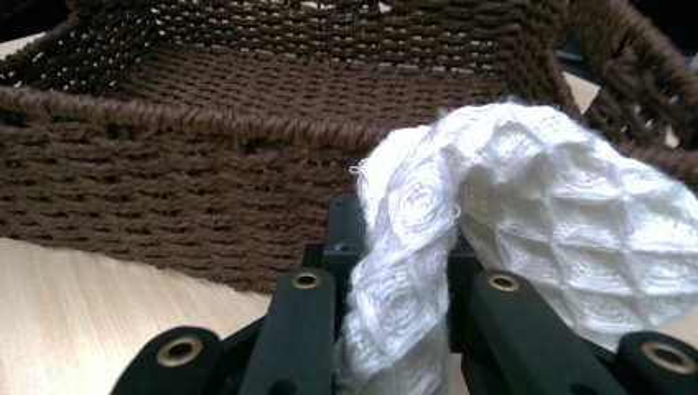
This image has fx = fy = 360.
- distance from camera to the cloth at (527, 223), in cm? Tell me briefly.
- The depth of the cloth at (527, 223) is 8.6 centimetres.
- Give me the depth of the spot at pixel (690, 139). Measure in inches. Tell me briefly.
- The spot at pixel (690, 139) lies at roughly 4.9 inches from the camera.
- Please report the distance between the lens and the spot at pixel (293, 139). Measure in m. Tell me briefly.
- The distance between the lens and the spot at pixel (293, 139) is 0.119 metres.
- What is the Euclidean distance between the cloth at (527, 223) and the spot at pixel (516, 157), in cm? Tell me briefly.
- The cloth at (527, 223) and the spot at pixel (516, 157) sit about 2.2 centimetres from each other.
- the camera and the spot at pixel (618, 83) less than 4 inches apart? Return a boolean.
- False
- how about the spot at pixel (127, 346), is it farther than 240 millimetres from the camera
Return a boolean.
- False
